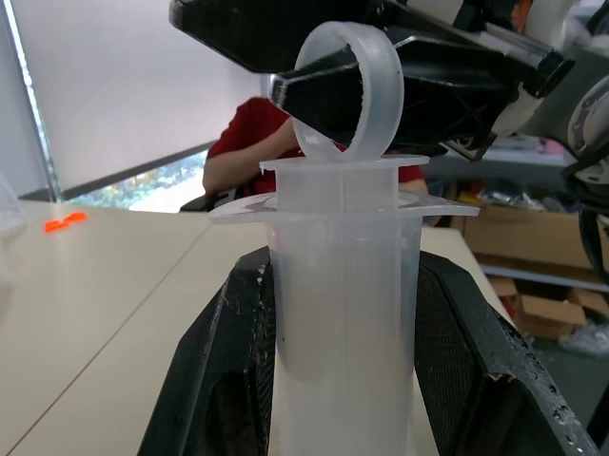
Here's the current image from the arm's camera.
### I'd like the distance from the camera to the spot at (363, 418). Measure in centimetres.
around 8.9cm

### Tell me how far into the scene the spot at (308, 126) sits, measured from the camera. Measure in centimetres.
around 8.3cm

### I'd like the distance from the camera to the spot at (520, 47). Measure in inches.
around 3.4in

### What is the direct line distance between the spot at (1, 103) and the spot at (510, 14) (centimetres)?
around 93.8cm

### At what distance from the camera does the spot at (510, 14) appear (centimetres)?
around 10.0cm

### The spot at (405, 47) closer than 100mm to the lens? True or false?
true

